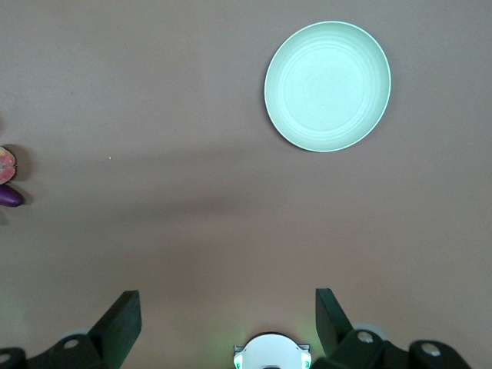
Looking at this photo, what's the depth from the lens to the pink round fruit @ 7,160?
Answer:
58.9 centimetres
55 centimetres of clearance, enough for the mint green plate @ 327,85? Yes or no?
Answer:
yes
